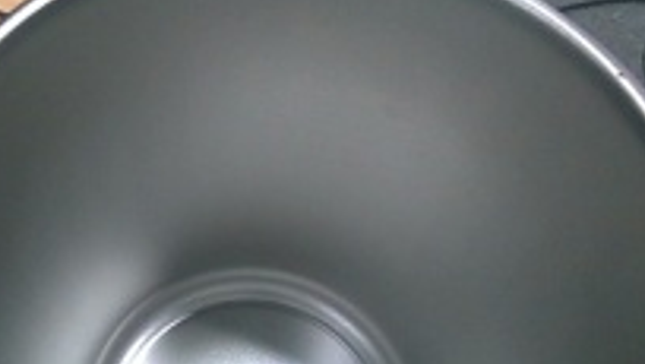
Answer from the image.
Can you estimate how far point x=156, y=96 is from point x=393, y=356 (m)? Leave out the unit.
0.055
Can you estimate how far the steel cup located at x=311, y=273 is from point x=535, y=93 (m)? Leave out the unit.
0.047
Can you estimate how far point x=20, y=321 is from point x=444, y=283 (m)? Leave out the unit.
0.058
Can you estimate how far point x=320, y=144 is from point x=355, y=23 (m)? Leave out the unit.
0.018
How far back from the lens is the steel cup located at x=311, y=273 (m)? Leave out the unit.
0.116
